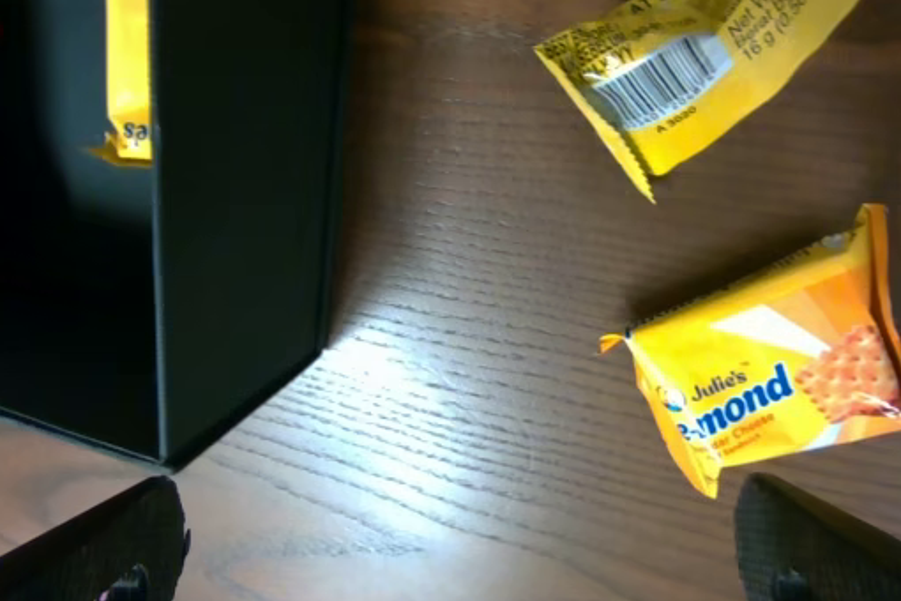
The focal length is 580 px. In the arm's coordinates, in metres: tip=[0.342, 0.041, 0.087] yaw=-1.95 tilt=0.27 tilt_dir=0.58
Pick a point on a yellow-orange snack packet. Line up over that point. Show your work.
Yellow-orange snack packet: pixel (771, 363)
Where the gripper would land: (520, 332)
Error right in the image: about 0.069 m
Error up in the image: about 0.006 m (measured parallel to the ground, though from here the point appears below the landing spot)
Image right, in the arm's axes = (cos(yaw), sin(yaw)) = (cos(-1.95), sin(-1.95)) = (-0.370, -0.929)
Image up, in the arm's axes = (-sin(yaw), cos(yaw)) = (0.929, -0.370)
Move = error right * image right + error up * image up = 0.069 * (-0.370, -0.929) + 0.006 * (0.929, -0.370) = (-0.020, -0.066) m
Target = tip + move = (0.342, 0.041) + (-0.020, -0.066) = (0.322, -0.025) m
Distance to move = sqrt((-0.020)^2 + (-0.066)^2) = 0.069 m
Lined up before the move (within 0.02 m)? 0.069 >= 0.02, so no
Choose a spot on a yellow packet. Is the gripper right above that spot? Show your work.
Yellow packet: pixel (665, 69)
Where the gripper would land: (520, 332)
Error right in the image: about 0.034 m
Error up in the image: about 0.076 m
Image right, in the arm's axes = (cos(yaw), sin(yaw)) = (cos(-1.95), sin(-1.95)) = (-0.370, -0.929)
Image up, in the arm's axes = (-sin(yaw), cos(yaw)) = (0.929, -0.370)
Move = error right * image right + error up * image up = 0.034 * (-0.370, -0.929) + 0.076 * (0.929, -0.370) = (0.058, -0.060) m
Target = tip + move = (0.342, 0.041) + (0.058, -0.060) = (0.400, -0.019) m
Distance to move = sqrt(0.058^2 + (-0.060)^2) = 0.083 m
Lined up (within 0.02 m)? 0.083 >= 0.02, so no
